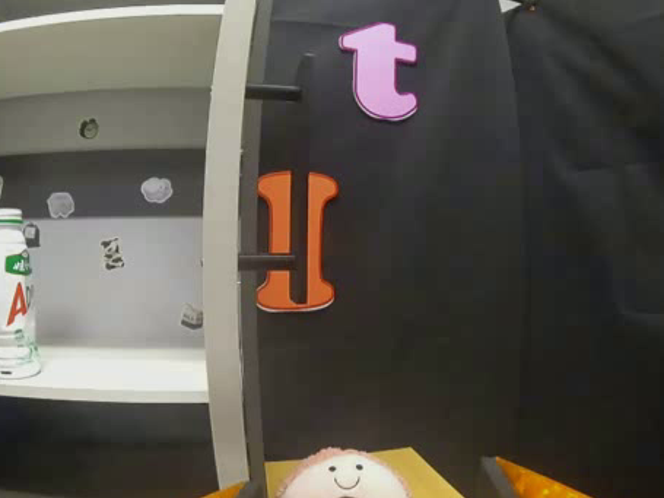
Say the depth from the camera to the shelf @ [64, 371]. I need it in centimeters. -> About 47.4 centimeters.
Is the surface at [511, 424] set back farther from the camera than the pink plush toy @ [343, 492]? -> Yep.
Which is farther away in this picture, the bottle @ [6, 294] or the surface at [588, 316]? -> The surface at [588, 316].
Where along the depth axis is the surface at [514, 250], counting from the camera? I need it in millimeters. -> About 1061 millimeters.
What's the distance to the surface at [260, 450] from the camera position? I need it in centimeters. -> About 46.8 centimeters.
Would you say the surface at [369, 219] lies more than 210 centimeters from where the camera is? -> Nope.
